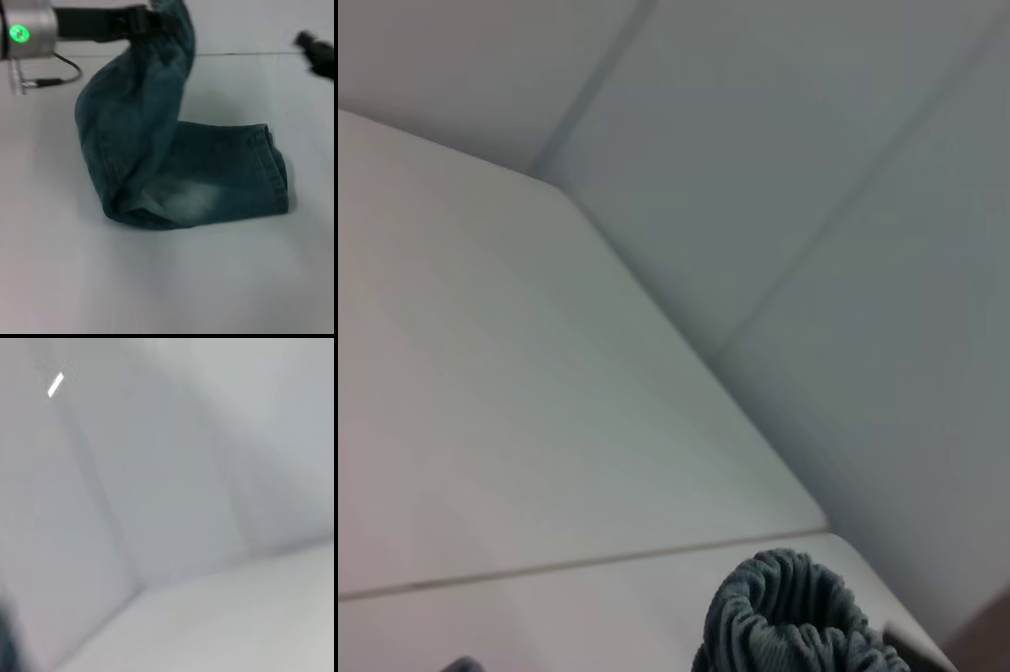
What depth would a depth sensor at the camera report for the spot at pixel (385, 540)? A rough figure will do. 46cm
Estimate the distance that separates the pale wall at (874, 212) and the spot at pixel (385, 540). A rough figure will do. 59cm
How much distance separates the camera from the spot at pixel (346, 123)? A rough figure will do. 87cm
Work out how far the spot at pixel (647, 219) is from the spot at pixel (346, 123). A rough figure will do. 35cm
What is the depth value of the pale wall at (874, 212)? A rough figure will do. 86cm
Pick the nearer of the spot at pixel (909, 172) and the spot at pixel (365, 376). the spot at pixel (365, 376)
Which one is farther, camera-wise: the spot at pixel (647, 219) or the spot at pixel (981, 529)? the spot at pixel (647, 219)
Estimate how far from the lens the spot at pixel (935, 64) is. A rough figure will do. 83cm
